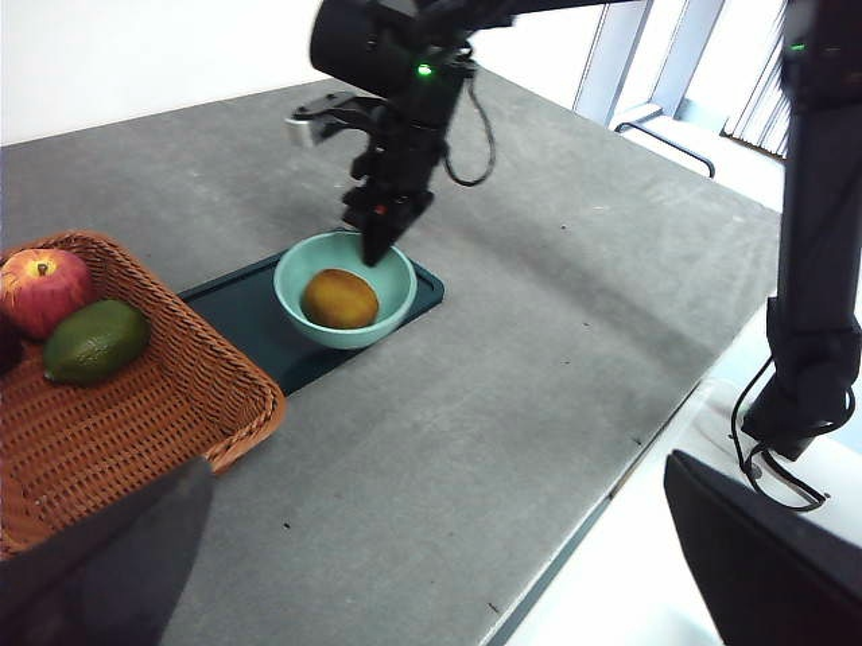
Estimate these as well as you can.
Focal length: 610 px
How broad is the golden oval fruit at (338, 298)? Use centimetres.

7.0 cm.

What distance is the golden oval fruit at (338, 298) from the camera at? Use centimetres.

56.7 cm.

